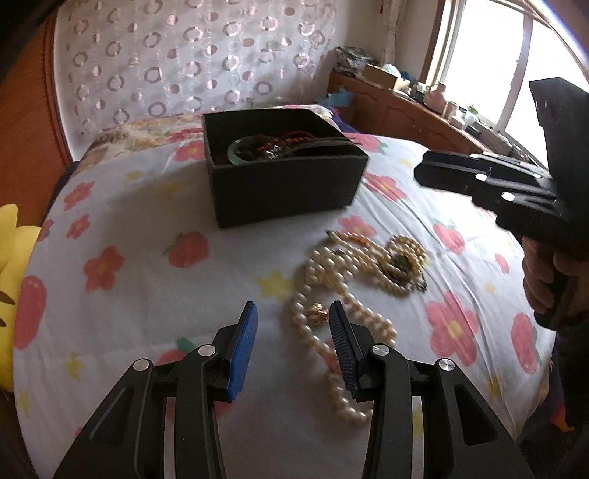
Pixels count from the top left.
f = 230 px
1. If you measured straight from pixel (231, 97) to pixel (169, 302) with a ruler, what would you get? Answer in a sentence.
The distance is about 201.1 centimetres.
2. Need depth of pixel (310, 390) from the camera. Answer in a sentence.
It's roughly 11.0 centimetres from the lens.
3. which one is more distant pixel (231, 97) or pixel (325, 281)
Answer in a sentence.
I'd go with pixel (231, 97).
4. From the camera's point of view, how much farther is pixel (169, 302) than pixel (263, 391)? Tell me briefly.
2.3 centimetres more distance.
5. How far away from the viewer does pixel (264, 111) sit? Answer in a sentence.
Its depth is about 21.8 centimetres.
6. How far does pixel (217, 196) lie from the point of view of this shot? Tell me briefly.
About 14.5 centimetres.
7. How far is pixel (325, 281) located from pixel (263, 391)? Answer in a sentence.
My estimate is 8.1 centimetres.
8. What is the Euclidean distance between pixel (217, 196) and pixel (264, 111)? Tell me briefly.
Best guess: 14.0 centimetres.
